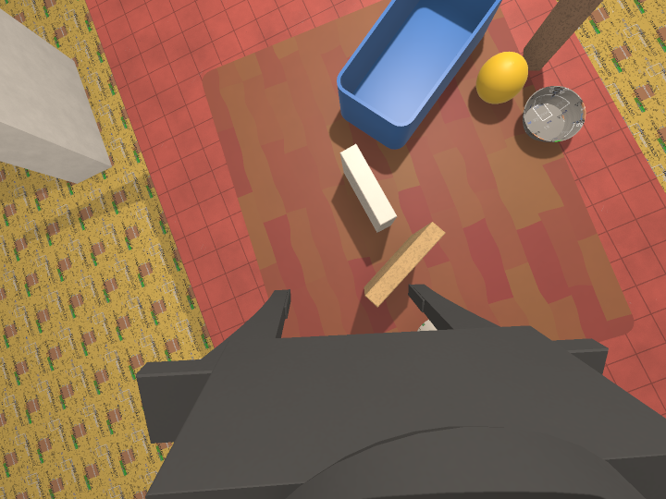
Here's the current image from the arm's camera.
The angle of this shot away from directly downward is 7 degrees.
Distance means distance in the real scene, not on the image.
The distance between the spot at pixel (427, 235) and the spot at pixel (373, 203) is 3.2 inches.
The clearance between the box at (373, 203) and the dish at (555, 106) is 8.0 inches.
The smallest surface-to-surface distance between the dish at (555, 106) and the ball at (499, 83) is 0.6 inches.
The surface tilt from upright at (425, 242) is 90 degrees.
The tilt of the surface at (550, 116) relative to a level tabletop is 0 degrees.
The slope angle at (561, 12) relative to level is 90 degrees.
